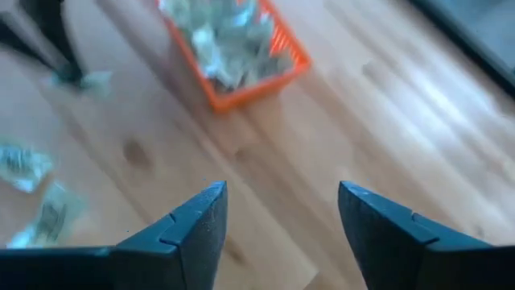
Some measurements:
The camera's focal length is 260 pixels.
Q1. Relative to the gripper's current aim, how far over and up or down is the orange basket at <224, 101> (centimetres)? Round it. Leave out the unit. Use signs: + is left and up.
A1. (5, 1)

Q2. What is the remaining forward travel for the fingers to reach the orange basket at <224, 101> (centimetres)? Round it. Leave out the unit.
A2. 15

